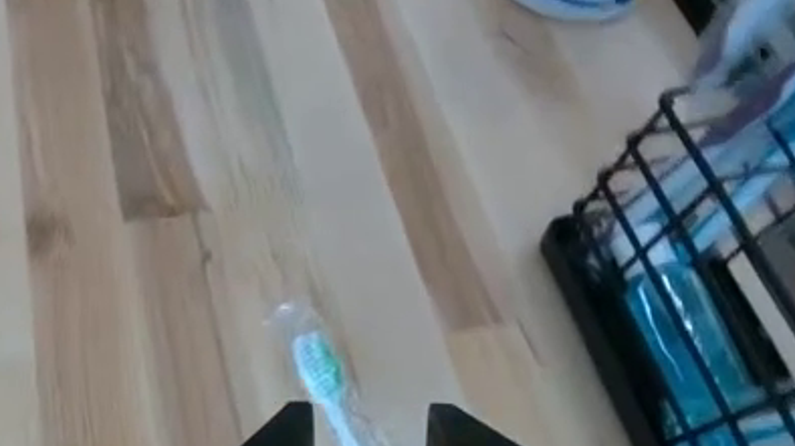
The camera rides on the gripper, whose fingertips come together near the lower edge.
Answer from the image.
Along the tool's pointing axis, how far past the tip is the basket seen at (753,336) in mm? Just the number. 166
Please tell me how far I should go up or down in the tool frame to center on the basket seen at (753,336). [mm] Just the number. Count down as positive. 51
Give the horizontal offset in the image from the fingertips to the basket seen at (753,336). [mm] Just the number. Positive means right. 182
